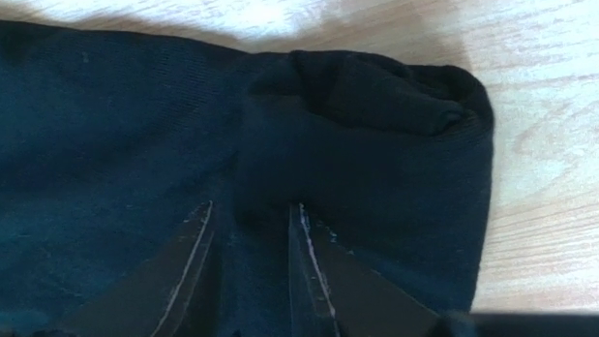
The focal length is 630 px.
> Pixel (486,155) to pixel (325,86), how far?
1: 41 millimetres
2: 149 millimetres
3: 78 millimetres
1
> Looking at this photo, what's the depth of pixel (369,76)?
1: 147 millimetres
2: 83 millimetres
1
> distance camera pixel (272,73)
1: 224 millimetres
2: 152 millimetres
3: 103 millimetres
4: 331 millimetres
2
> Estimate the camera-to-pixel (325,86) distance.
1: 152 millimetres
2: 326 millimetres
1
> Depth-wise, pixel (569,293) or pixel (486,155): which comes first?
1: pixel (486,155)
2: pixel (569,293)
1
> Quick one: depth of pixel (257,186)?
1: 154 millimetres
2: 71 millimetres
1
